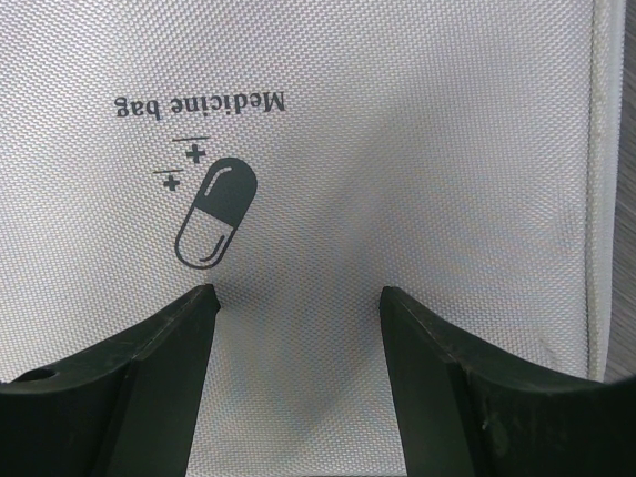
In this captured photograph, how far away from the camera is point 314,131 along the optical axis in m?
0.142

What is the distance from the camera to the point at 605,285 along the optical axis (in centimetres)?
16.1

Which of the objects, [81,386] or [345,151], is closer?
[81,386]

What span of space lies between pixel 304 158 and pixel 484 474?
0.334 feet

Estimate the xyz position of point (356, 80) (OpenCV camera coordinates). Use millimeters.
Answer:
(12, -51, 140)

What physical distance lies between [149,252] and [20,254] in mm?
43

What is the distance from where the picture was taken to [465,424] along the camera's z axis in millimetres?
74

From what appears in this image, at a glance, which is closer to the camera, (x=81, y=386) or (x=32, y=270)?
(x=81, y=386)

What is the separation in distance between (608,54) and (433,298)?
98 millimetres

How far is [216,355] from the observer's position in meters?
0.152

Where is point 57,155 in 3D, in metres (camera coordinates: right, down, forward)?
(-0.085, -0.027, 0.139)

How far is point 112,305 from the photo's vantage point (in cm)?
14.6

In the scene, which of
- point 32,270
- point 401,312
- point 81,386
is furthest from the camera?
point 32,270

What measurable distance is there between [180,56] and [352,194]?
0.231 ft

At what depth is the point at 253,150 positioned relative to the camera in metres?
0.142

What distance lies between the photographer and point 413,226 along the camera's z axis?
15.1cm

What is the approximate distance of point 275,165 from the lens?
14.3 centimetres

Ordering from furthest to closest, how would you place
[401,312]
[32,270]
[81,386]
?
[32,270] > [401,312] > [81,386]

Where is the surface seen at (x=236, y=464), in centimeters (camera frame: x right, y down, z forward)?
(-3.0, 8.4, 15.9)

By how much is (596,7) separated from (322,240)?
11.6cm

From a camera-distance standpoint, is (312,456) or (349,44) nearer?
(349,44)

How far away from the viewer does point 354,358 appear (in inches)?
6.17

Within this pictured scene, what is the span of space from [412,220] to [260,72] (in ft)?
0.229
